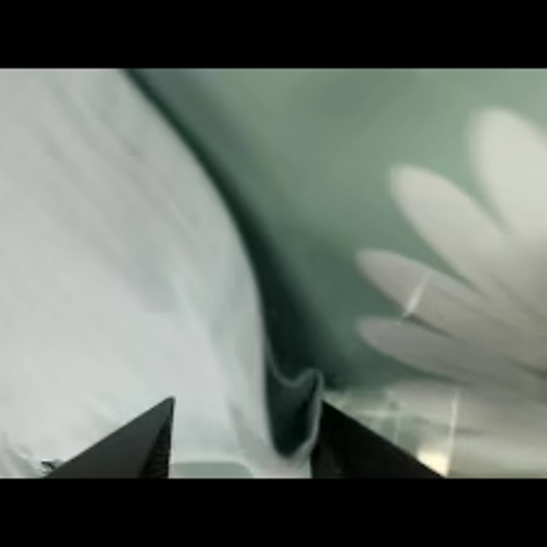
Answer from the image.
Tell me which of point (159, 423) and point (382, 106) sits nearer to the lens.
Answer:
point (382, 106)
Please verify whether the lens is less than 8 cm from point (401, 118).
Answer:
nope
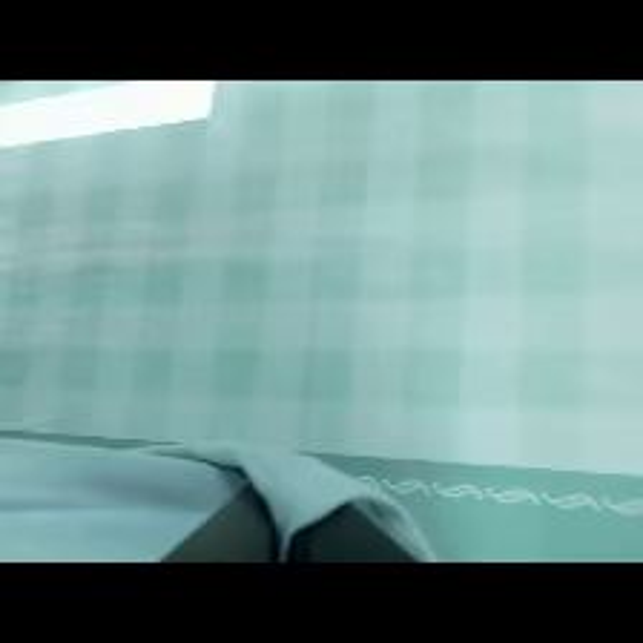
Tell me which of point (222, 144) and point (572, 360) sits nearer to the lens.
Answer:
point (572, 360)
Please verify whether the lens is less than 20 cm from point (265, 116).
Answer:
nope
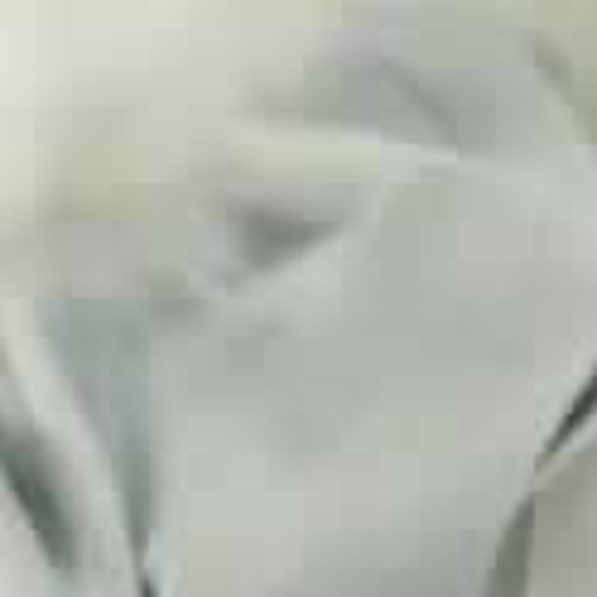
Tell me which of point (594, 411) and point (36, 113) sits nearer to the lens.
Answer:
point (594, 411)
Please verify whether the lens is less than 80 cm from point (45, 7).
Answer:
yep
